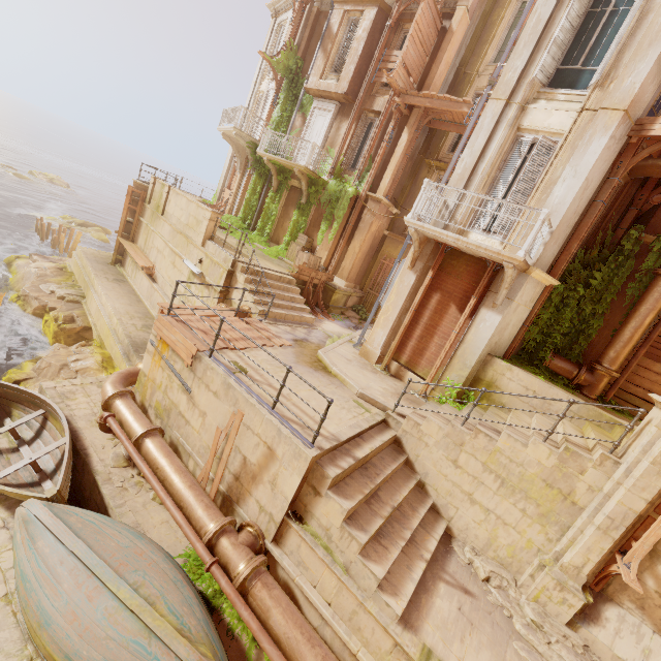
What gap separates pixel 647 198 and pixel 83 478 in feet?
52.9

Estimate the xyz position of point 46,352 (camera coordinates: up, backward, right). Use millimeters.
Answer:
(-992, -14758, -12659)

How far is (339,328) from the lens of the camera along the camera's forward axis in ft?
46.0

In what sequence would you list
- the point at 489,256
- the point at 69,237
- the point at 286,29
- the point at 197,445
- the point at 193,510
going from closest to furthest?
the point at 193,510 → the point at 197,445 → the point at 489,256 → the point at 286,29 → the point at 69,237

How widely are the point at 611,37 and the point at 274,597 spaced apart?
46.7 ft

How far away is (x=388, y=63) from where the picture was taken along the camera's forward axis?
15.3 m

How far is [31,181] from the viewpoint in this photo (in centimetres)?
4500

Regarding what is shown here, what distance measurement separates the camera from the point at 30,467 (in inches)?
305

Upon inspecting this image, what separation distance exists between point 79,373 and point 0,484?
22.1 feet

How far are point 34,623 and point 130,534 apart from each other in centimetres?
142

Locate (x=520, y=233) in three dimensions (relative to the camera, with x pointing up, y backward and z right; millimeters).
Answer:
(2570, -8797, 5044)

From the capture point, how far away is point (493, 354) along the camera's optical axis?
925 cm

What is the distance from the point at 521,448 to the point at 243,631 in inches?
239

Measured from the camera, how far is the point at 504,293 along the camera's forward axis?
28.1 feet

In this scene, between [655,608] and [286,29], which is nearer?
[655,608]

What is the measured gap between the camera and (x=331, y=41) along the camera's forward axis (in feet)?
53.8

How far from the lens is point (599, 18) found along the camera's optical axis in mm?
8320

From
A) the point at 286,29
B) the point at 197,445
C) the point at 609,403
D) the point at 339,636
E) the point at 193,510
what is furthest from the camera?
the point at 286,29

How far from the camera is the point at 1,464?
767cm

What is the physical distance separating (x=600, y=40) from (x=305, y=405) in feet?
37.9

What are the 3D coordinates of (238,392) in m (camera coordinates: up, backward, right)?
(-1.24, -6.55, -1.83)

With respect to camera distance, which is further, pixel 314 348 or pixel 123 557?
pixel 314 348

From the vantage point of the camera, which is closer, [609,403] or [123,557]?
[123,557]
